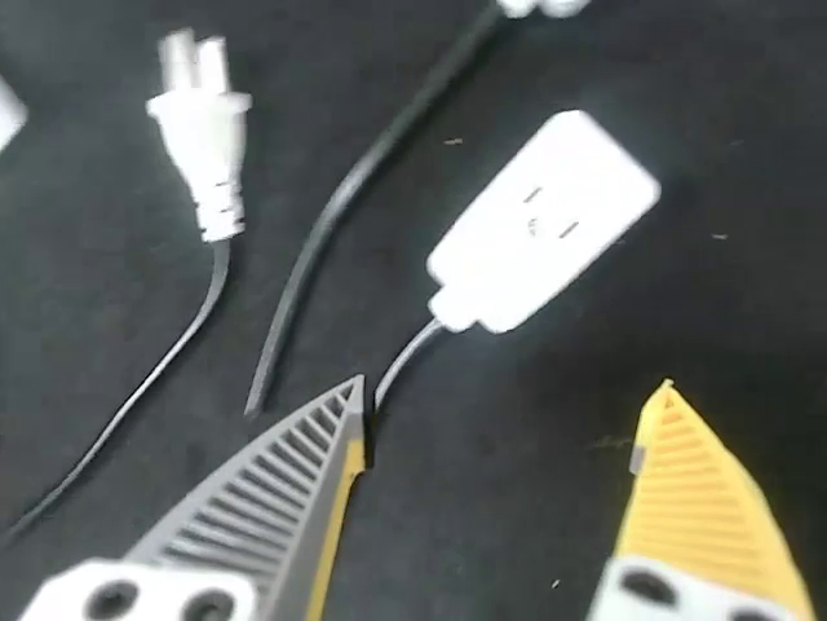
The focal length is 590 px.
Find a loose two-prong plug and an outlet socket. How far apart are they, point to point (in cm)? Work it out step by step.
Loose two-prong plug: at (200, 115), depth ≈ 15.9 cm
Outlet socket: at (543, 219), depth ≈ 14.2 cm
Difference in the image plane ≈ 9.3 cm
Depth difference = 15.9 - 14.2 = 1.7 cm
Distance = √(difference in the image plane² + depth difference²) = √(9.3² + 1.7²) = 9.5 cm
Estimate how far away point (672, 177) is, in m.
0.156
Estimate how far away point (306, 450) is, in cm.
10.2
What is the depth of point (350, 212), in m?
0.170
